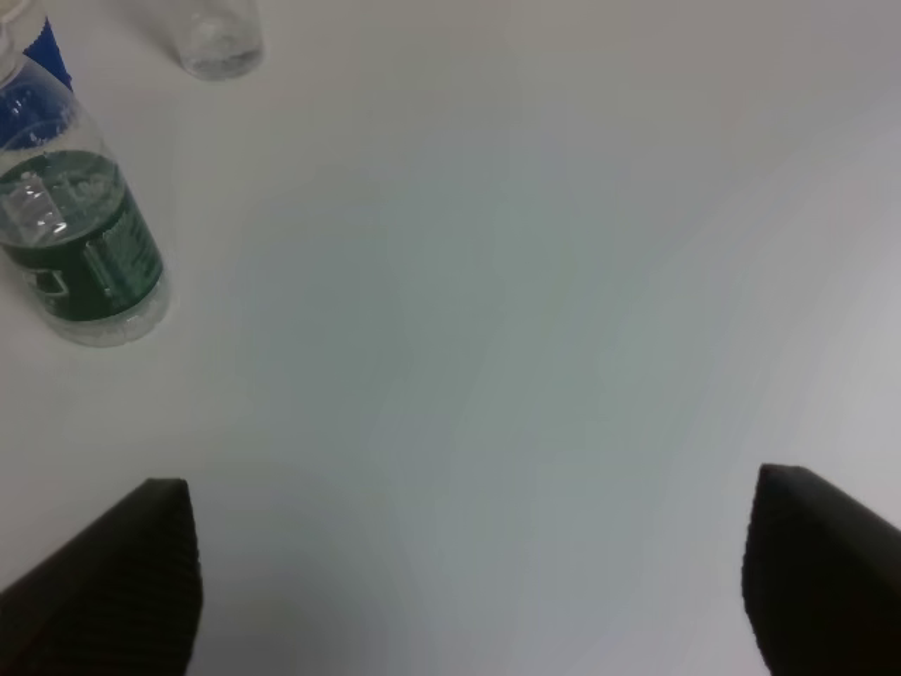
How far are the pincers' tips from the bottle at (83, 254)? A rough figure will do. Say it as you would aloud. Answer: two hundred ninety millimetres
